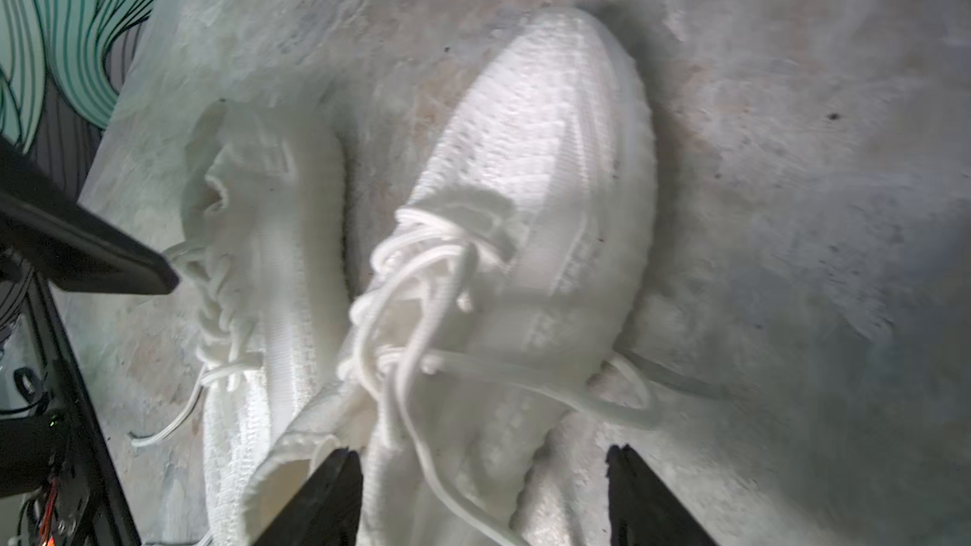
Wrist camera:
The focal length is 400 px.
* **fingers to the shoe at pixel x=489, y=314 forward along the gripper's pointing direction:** 0.044 m.
